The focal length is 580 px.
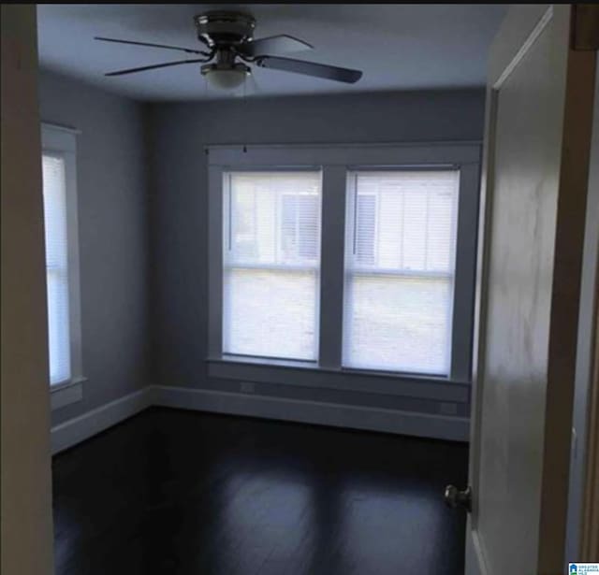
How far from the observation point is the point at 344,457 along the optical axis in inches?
160

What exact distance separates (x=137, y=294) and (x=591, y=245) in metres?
4.25

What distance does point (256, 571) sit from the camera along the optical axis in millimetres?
2713

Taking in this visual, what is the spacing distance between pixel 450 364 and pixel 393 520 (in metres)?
1.48

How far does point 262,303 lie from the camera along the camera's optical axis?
4766 millimetres

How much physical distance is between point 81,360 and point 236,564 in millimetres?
2116

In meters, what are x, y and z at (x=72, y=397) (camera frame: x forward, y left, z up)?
(4.17, 1.64, -0.80)

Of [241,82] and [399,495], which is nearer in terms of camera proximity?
[241,82]

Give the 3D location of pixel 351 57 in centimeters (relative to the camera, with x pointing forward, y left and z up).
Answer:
(333, -30, 133)

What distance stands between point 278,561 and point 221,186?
116 inches

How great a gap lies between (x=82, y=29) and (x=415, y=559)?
123 inches

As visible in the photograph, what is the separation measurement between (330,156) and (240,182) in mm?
800

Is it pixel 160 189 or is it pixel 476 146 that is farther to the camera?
pixel 160 189

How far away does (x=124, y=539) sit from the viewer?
2982mm

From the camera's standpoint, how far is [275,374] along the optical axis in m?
4.75

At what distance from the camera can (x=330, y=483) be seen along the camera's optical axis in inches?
144

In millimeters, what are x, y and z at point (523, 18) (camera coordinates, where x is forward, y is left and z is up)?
(1059, -412, 495)

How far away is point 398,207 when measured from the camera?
434cm

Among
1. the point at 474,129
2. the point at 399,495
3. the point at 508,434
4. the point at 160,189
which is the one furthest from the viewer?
the point at 160,189

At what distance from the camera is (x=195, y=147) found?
189 inches

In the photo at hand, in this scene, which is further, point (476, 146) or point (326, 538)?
point (476, 146)

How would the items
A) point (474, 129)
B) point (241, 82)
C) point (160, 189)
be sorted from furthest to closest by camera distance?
point (160, 189) → point (474, 129) → point (241, 82)

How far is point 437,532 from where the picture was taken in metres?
3.12
